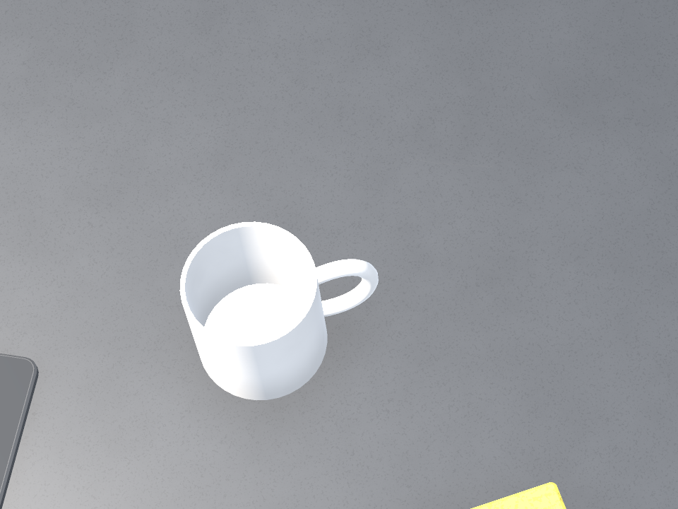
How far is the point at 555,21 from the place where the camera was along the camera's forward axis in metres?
1.281

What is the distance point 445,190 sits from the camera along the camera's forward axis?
4.035 feet

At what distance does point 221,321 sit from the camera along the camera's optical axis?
1195 millimetres

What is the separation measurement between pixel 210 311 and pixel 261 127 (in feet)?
0.454

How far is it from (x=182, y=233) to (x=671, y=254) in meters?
0.310

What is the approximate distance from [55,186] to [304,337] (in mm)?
226

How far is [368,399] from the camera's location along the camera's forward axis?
116.9cm

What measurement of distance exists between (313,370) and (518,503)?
0.521 ft

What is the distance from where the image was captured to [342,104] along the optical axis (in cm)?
126.4

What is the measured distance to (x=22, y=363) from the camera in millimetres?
1187

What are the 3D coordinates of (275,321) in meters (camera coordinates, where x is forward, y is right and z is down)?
(1.192, -0.039, 0.042)

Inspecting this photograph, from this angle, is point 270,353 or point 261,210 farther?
point 261,210

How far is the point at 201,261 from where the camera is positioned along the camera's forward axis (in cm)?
114.3

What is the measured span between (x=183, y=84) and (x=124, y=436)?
0.251 meters

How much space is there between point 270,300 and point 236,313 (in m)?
0.023

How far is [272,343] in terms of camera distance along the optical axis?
110.3 cm

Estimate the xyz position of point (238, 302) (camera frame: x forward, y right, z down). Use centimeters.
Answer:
(120.0, -6.3, 3.0)

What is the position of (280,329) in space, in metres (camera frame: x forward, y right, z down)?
(1.190, -0.036, 0.047)

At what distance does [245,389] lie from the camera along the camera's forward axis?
45.68 inches

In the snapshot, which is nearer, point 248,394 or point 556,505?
point 556,505
